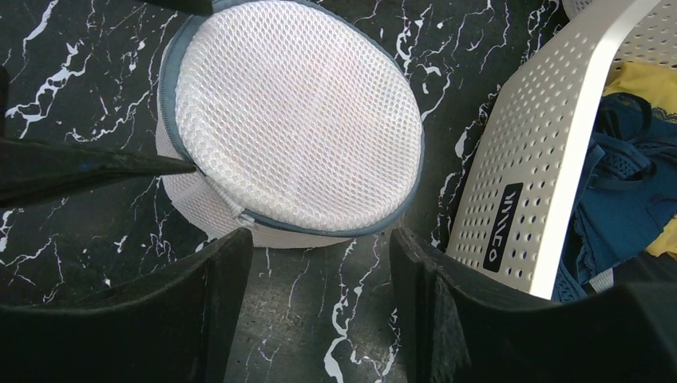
Looking down the gripper's axis, how far ahead of the tips is the laundry bag @ 290,116?
=> 68 mm.
How far in front of the tool tip does the yellow cloth @ 645,80 sit along the tool axis, ignoring sideways offset?
=> 167 mm.
On which side, left or right, of the fingers is the laundry bag @ 290,116?
=> Left.
